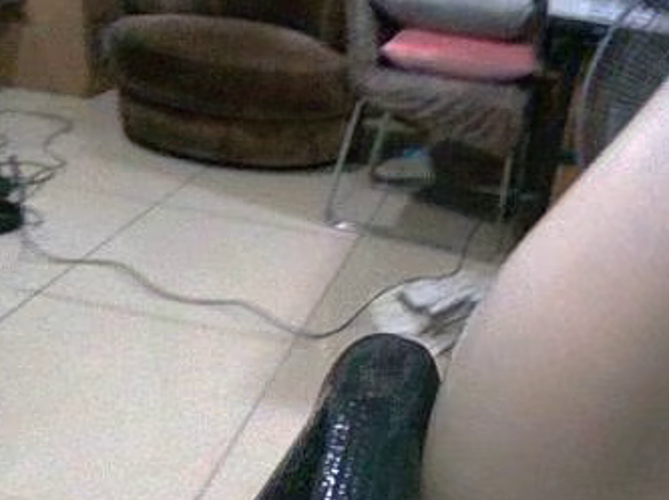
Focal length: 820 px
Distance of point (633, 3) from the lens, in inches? 36.1 inches
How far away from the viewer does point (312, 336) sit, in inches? 58.6 inches
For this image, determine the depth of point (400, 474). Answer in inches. 2.6 inches
